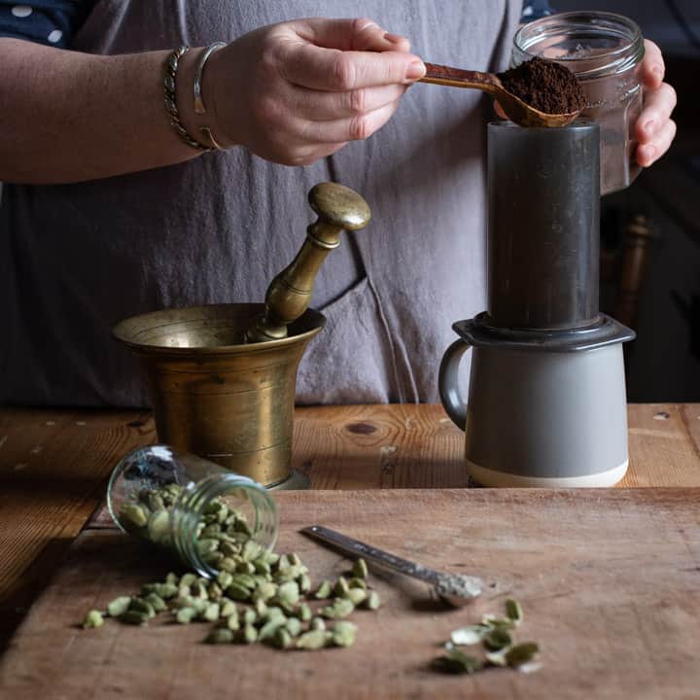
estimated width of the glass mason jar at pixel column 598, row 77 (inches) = 3.1
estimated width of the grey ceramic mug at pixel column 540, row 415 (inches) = 4.2
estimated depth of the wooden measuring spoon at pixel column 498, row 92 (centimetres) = 92.8
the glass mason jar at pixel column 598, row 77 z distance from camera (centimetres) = 96.0
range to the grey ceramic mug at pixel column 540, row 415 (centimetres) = 90.5
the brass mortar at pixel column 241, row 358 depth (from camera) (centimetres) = 88.1
